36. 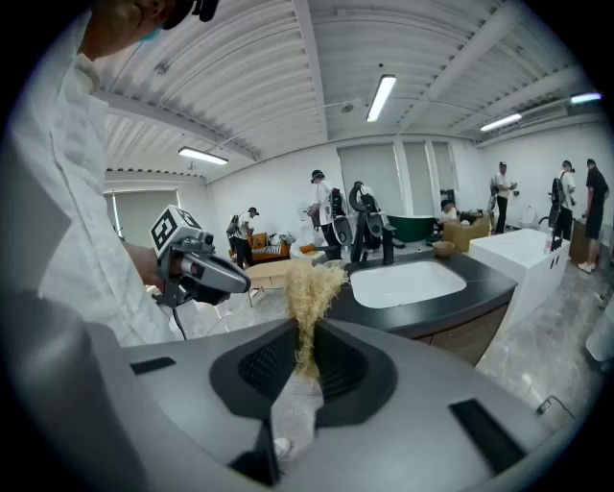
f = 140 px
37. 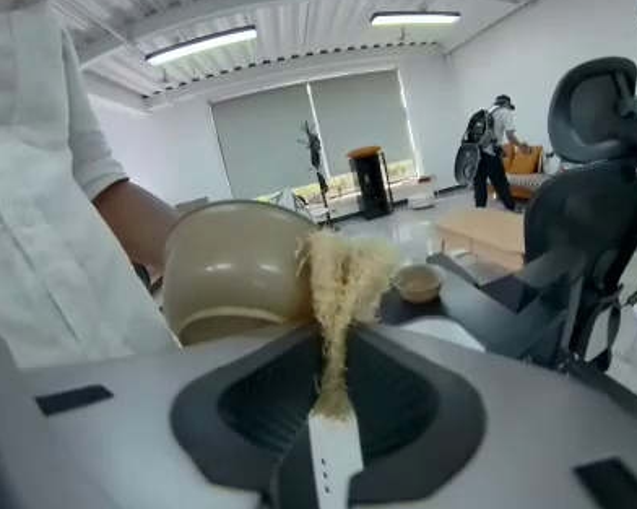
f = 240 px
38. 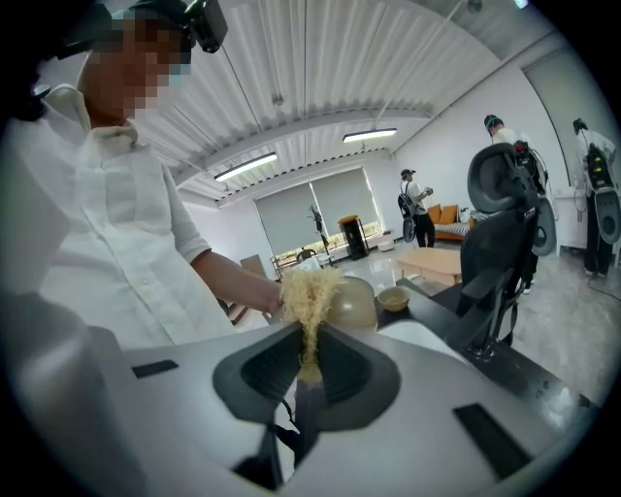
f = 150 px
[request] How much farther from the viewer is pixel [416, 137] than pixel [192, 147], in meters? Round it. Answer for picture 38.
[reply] 1.1 m.
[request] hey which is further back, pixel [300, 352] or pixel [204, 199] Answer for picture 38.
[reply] Pixel [204, 199].
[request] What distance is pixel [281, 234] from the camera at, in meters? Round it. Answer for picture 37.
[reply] 0.1 m.
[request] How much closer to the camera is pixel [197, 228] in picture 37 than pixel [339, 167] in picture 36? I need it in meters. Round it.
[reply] 3.3 m.
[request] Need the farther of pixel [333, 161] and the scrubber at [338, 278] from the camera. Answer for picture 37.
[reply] Pixel [333, 161].
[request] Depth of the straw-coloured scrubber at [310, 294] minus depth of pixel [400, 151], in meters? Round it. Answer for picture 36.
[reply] -2.9 m.
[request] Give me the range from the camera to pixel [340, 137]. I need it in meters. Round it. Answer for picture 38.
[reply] 2.7 m.
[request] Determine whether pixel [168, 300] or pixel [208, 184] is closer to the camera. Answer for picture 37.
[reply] Pixel [168, 300].
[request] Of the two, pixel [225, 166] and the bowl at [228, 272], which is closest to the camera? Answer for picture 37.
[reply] The bowl at [228, 272].
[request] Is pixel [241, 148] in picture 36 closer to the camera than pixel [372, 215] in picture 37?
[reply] Yep.
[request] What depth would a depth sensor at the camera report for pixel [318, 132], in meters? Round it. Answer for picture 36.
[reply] 2.8 m.
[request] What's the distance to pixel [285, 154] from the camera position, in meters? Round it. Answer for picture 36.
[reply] 3.5 m.
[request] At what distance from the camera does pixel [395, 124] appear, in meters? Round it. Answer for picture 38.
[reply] 2.4 m.
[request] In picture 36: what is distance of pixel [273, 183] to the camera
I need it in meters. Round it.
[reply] 3.7 m.
